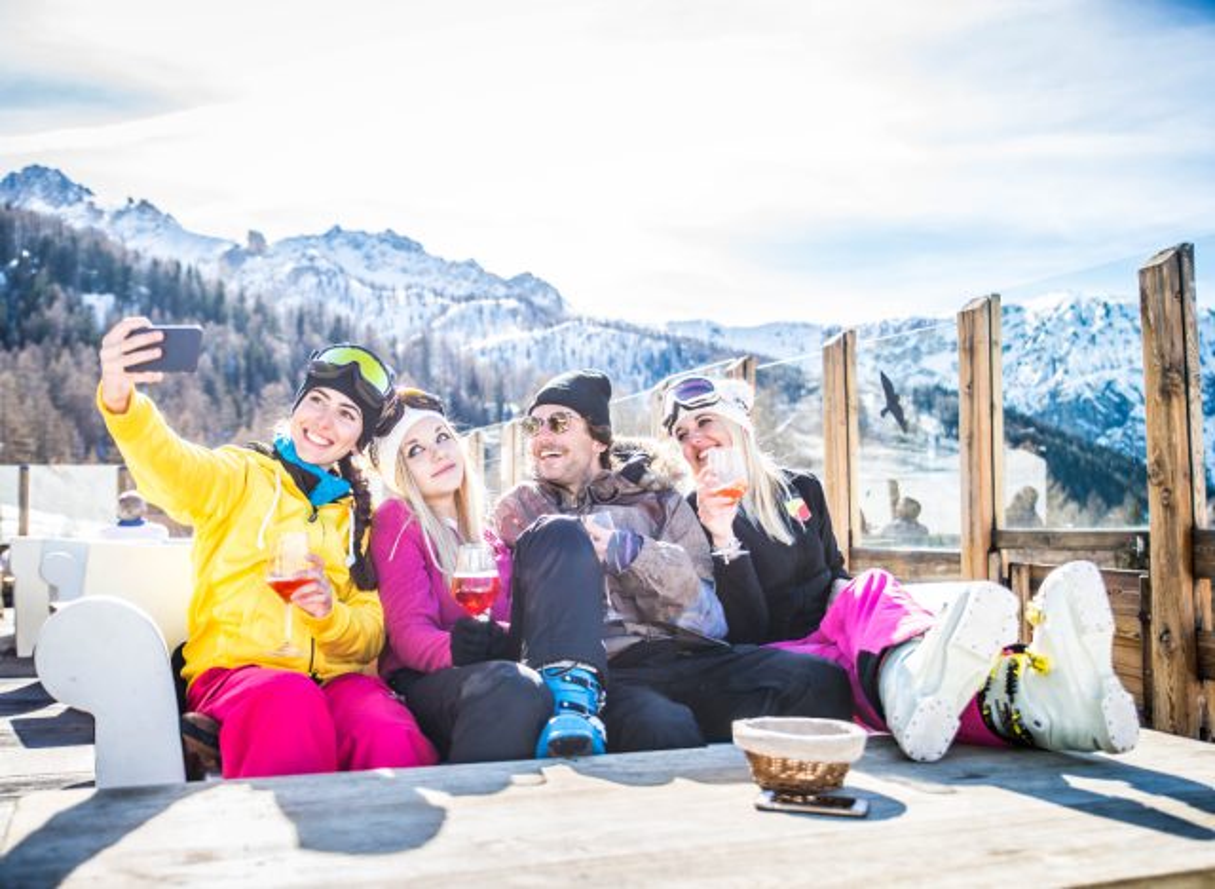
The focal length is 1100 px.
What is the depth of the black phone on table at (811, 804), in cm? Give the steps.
Edges: (756, 798), (869, 806)
Actual span ≈ 17.4 cm
Span in pixels = √((869 − 756)² + (806 − 798)²) = 113 px
Depth = focal length × actual span ÷ span in pixels = 1100 × 17.4 ÷ 113 = 169.4 cm
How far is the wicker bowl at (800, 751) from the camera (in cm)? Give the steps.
Edges: (732, 736), (867, 741)
Actual span ≈ 21.3 cm
Span in pixels = √((867 − 732)² + (741 − 736)²) = 135 px
Depth = focal length × actual span ÷ span in pixels = 1100 × 21.3 ÷ 135 = 173.6 cm
